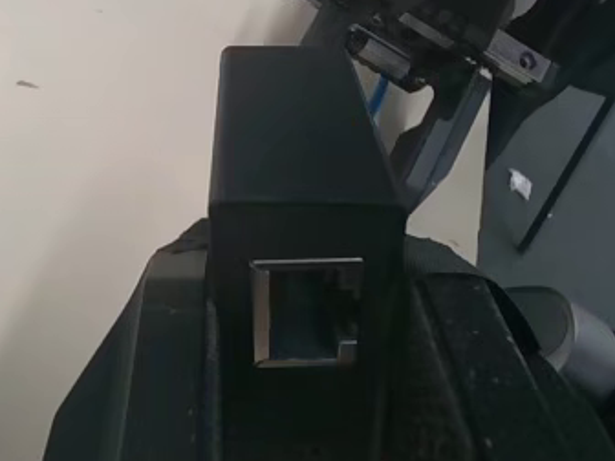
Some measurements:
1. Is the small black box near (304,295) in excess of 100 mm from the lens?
No.
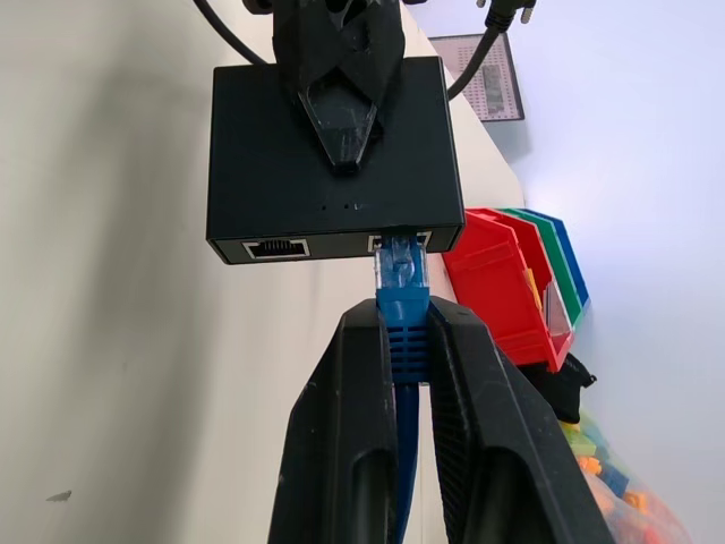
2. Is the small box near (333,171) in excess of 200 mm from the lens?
No.
